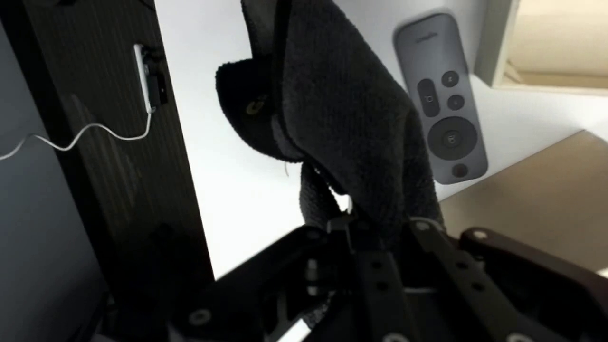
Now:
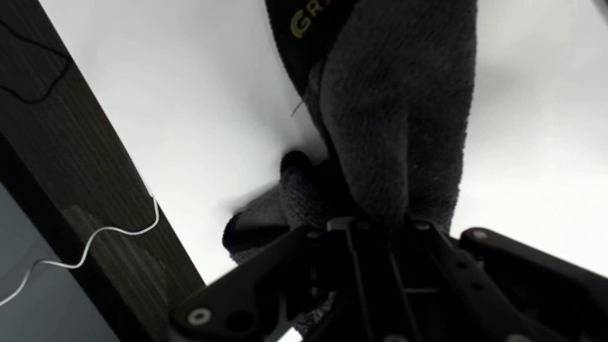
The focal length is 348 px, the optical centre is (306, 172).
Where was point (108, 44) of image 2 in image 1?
[188, 62]
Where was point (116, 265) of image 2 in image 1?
[97, 159]
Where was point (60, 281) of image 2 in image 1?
[45, 158]
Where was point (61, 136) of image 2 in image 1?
[80, 30]
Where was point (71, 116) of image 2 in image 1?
[95, 16]
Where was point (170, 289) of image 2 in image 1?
[139, 194]
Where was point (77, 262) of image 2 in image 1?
[65, 146]
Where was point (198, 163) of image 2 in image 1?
[215, 136]
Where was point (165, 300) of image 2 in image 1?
[132, 202]
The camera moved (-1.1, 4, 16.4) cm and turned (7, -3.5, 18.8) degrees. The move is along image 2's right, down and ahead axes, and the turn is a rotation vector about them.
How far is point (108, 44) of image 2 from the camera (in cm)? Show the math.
Match in image 1: (188, 62)
Lens distortion: small
Without the rotation = (188, 62) rotated by (-7, 3.5, -18.8) degrees = (192, 146)
Disparity in y = 146 − 44 = 102 px
Pixels from centre = 146 − 172 = -26 px
Depth = (focal length × move down − pixels from centre × move ahead) ÷ disparity = (348 × 4 − (-26) × 16.4) ÷ 102 = (1392 − (-426.4)) ÷ 102 = 1818.4 ÷ 102 = 17.8 cm
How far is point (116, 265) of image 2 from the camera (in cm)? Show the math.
Match in image 1: (97, 159)
Lens distortion: small
Without the rotation = (97, 159) rotated by (-7, 3.5, -18.8) degrees = (135, 264)
Disparity in x = 135 − 116 = 19 px
Pixels from centre = 135 − 306 = -171 px
Depth = (focal length × move right − pixels from centre × move ahead) ÷ disparity = (348 × (-1.1) − (-171) × 16.4) ÷ 19 = (-382.8 − (-2804.4)) ÷ 19 = 2421.6 ÷ 19 = 127.5 cm
